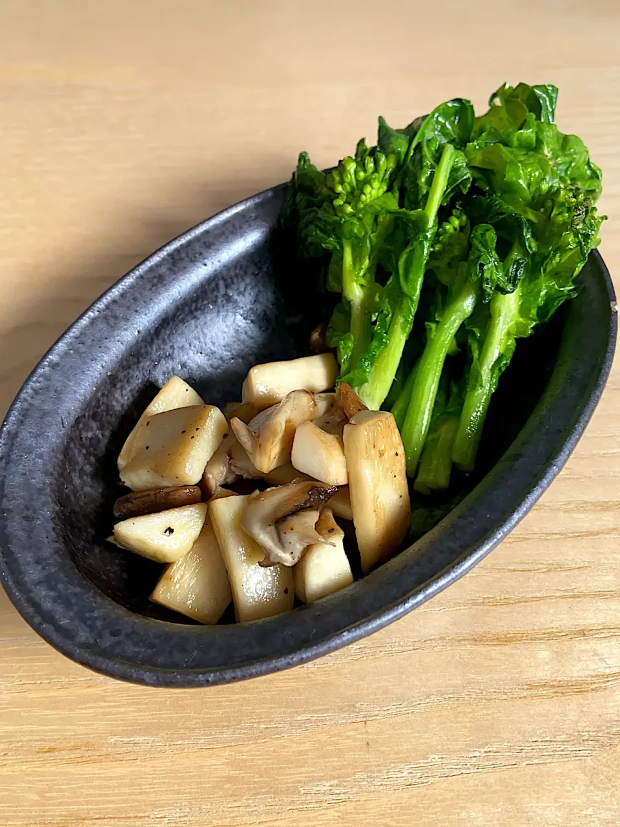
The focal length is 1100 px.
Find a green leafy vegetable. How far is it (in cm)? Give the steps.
Pixel: (445, 259)
Opposite edges: (409, 474), (505, 87)
Size in the image = √((505 - 409)² + (474 - 87)²) = 399 px
Physical size ≈ 12.2 cm
Distance from the camera = focal length · physical size / size in the image = 1100 · 12.2 / 399 = 33.6 cm
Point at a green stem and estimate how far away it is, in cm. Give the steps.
Pixel: (410, 298)
Opposite edges: (372, 409), (452, 146)
Size in the image = √((452 - 372)² + (409 - 146)²) = 275 px
Physical size ≈ 8.4 cm
Distance from the camera = focal length · physical size / size in the image = 1100 · 8.4 / 275 = 33.6 cm
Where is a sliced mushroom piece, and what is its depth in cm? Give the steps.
Pixel: (377, 484)
Opposite edges: (372, 412), (382, 561)
Size in the image = √((382 - 372)² + (561 - 412)²) = 149 px
Physical size ≈ 4.0 cm
Distance from the camera = focal length · physical size / size in the image = 1100 · 4.0 / 149 = 29.5 cm
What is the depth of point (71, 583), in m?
0.281
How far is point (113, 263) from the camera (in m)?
0.417
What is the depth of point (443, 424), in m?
0.341
